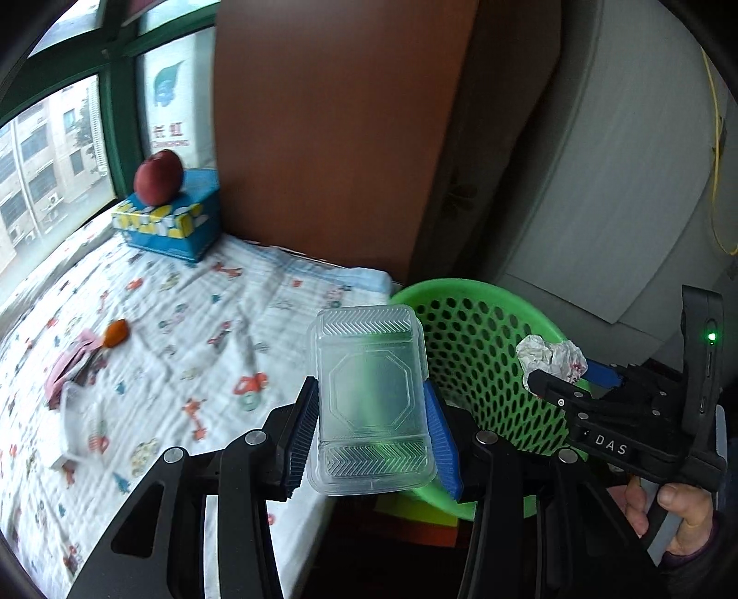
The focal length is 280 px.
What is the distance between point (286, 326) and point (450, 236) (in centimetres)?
48.9

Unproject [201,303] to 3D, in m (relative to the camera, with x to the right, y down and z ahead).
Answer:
(-0.218, -0.012, 0.326)

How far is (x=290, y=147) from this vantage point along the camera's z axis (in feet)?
0.935

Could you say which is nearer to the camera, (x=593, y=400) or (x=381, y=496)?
(x=593, y=400)

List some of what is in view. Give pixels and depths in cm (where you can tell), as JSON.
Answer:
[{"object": "clear plastic food box", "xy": [371, 396]}, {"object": "patterned white cloth", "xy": [175, 332], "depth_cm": 29.2}, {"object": "blue tissue box", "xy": [175, 221], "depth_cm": 30.8}, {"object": "brown panel", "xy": [332, 138], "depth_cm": 26.7}, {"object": "pink wrapper", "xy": [69, 369]}, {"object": "white packet", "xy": [79, 429]}]

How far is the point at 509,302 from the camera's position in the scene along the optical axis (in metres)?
0.329

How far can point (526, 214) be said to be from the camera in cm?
47.7

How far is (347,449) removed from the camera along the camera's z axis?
0.389ft

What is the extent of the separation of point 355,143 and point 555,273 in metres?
0.505

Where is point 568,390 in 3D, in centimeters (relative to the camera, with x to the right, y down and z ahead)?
(13.5, 5.2, 15.1)

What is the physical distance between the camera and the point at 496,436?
0.077 m

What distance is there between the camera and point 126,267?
0.354 meters

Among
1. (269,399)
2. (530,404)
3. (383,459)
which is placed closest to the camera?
(383,459)

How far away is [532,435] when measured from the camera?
29.9 centimetres

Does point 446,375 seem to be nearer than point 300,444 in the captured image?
No

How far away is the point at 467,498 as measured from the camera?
0.210ft

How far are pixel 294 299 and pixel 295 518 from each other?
24.5 cm

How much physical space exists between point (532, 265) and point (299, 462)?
0.608 metres
